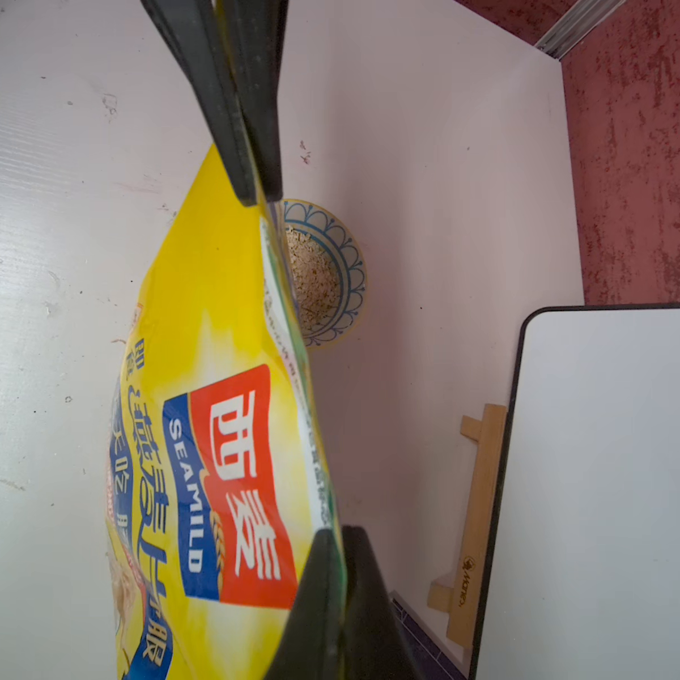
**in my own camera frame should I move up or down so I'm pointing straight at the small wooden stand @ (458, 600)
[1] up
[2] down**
[2] down

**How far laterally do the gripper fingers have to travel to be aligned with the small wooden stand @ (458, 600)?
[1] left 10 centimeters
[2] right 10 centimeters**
[2] right 10 centimeters

